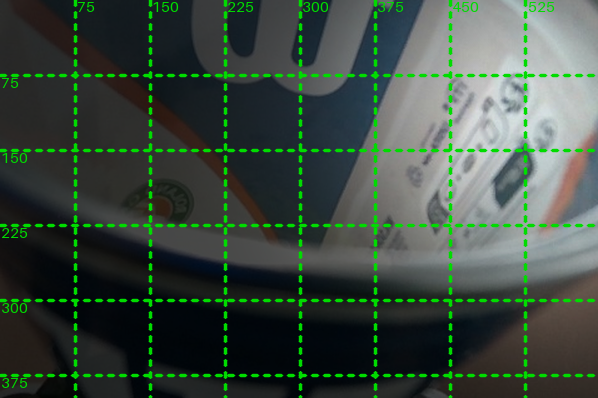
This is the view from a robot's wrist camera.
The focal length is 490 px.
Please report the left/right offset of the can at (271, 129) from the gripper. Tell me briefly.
Should be 0.5 in right.
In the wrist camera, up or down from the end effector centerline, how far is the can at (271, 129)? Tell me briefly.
Approximately 3.2 in up.
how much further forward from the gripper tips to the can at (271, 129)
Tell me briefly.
Around 0.7 in forward.
